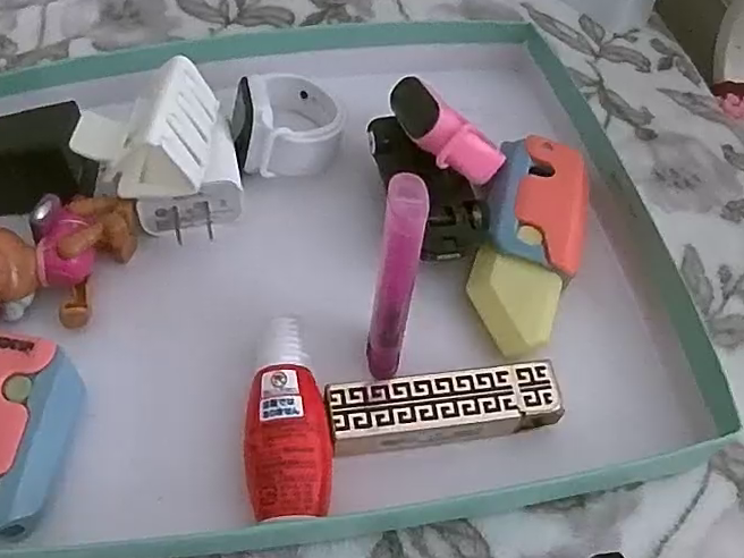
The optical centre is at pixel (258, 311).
Write the position of the white plug adapter relative to the camera as x, y, z, in millimetres, using the axes x right, y down, z forward.
(-32, -55, 273)
Suppose the camera sits at the origin with axes x right, y down, z forward. Where, in millimetres, is the magenta tube?
(36, -23, 198)
Estimate where the red glue bottle is relative to the camera in 3D, returning x, y, z in millimetres with axes x right, y down, z forward.
(4, 30, 215)
